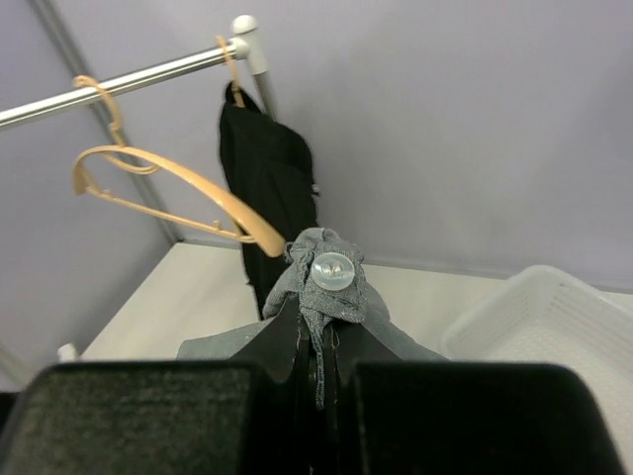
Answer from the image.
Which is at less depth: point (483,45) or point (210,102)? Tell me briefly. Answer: Point (483,45), I think.
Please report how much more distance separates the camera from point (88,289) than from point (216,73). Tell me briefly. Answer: Close to 177 millimetres.
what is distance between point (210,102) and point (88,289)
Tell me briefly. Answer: About 508 millimetres apart.
